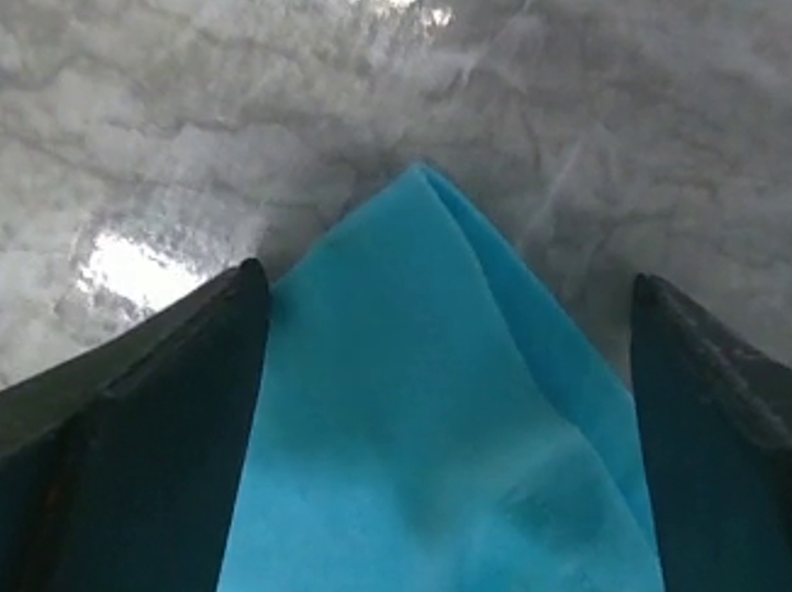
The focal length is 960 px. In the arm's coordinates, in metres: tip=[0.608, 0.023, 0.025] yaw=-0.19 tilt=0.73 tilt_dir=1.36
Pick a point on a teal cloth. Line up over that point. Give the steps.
Teal cloth: at (442, 585)
Going straight down, the gripper lands at: (446, 292)
Error right in the picture ≈ -0.001 m
Error up in the picture ≈ -0.053 m
Picture right, in the arm's axes = (cos(yaw), sin(yaw)) = (cos(-0.19), sin(-0.19)) = (0.982, -0.189)
Picture up, in the arm's axes = (-sin(yaw), cos(yaw)) = (0.189, 0.982)
Move = error right × picture right + error up × picture up = -0.001 × (0.982, -0.189) + (-0.053) × (0.189, 0.982) = (-0.011, -0.052) m
Goal = tip + move = (0.608, 0.023) + (-0.011, -0.052) = (0.597, -0.029) m
Length of the move = √((-0.011)² + (-0.052)²) = 0.053 m
Lined up to begin with (within 0.02 m)? 0.053 ≥ 0.02, so no
